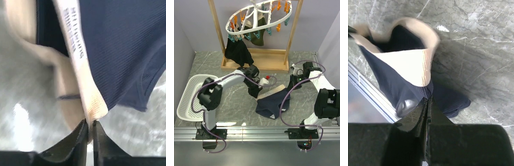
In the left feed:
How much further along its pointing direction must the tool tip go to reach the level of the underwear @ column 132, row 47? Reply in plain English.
The remaining forward travel before the fingers are even with the underwear @ column 132, row 47 is 6.4 cm.
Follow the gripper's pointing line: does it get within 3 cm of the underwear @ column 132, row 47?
No.
